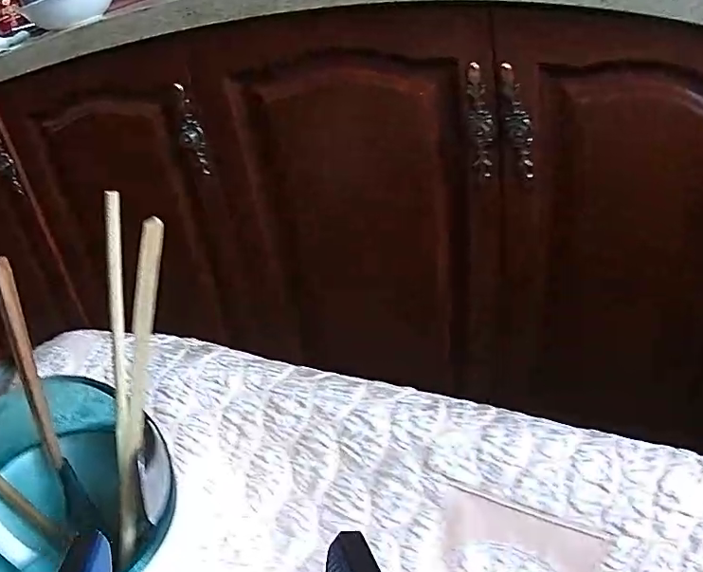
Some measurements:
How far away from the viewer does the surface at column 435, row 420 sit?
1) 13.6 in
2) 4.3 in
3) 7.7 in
1
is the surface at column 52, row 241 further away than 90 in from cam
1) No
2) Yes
1
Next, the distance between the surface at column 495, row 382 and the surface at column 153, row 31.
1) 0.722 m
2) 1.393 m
1
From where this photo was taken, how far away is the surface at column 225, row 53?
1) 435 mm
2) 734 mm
2
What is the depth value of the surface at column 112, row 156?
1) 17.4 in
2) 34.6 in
2
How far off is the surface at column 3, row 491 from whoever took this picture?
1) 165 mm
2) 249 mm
2
